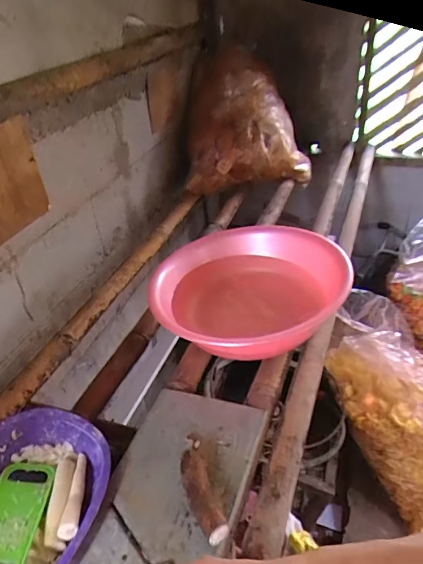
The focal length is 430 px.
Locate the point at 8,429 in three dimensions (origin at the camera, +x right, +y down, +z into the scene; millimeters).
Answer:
(-327, 238, 691)

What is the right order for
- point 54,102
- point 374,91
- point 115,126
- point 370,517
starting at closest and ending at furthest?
1. point 54,102
2. point 115,126
3. point 370,517
4. point 374,91

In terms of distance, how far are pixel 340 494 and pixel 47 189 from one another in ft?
4.537

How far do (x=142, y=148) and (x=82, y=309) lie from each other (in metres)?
0.569

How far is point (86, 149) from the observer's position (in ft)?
3.674

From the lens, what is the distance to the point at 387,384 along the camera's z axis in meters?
1.323

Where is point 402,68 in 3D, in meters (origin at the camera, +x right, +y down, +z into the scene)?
(0.715, -0.798, 1.604)

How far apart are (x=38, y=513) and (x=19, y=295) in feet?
1.669

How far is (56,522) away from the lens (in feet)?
1.980

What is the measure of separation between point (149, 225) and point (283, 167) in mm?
504

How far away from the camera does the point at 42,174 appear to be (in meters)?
0.979

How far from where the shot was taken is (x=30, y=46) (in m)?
0.875

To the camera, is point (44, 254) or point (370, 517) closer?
point (44, 254)

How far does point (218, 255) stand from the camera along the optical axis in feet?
3.568

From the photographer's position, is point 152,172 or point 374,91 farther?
point 374,91

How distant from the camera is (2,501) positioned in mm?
642

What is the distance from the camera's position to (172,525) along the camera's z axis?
60.0 cm

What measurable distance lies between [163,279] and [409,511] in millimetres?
1170

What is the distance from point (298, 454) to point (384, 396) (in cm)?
81.8

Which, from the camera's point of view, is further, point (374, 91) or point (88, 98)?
point (374, 91)

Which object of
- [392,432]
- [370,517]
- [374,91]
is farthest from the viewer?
[374,91]

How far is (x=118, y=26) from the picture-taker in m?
1.150

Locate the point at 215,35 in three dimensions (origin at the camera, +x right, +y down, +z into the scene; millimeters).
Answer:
(15, -851, 1484)
